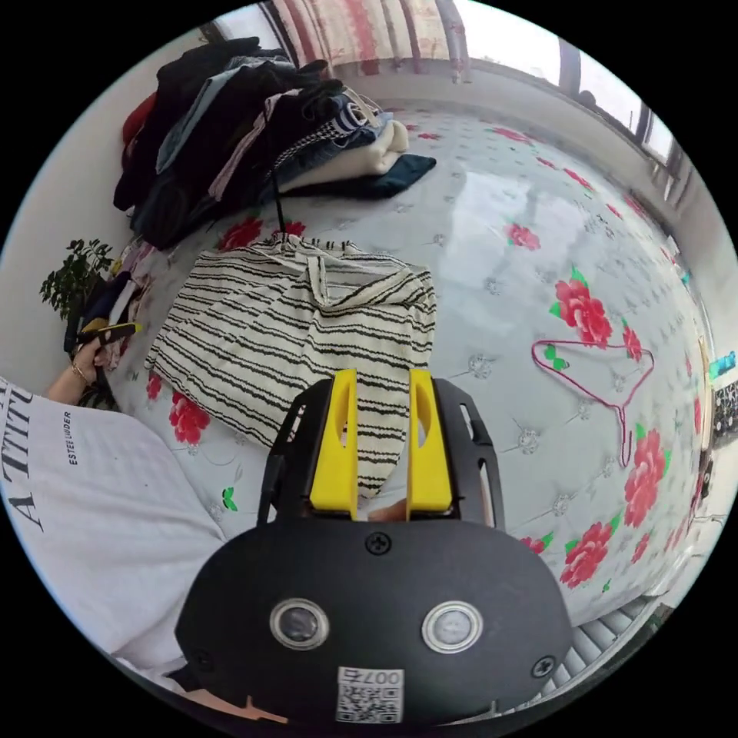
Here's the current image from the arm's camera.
Input: Camera-to-point at (543, 467) range?
(1) 10.6 centimeters
(2) 46.0 centimeters
(3) 95.9 centimeters
(4) 22.0 centimeters
Output: 4
Input: Give the depth of the point at (193, 349) relative to the camera.
(1) 31.2 centimeters
(2) 7.6 centimeters
(3) 15.4 centimeters
Output: 1
Input: distance between the point at (516, 384) and the point at (193, 349)?
(1) 30.3 centimeters
(2) 52.7 centimeters
Output: 2
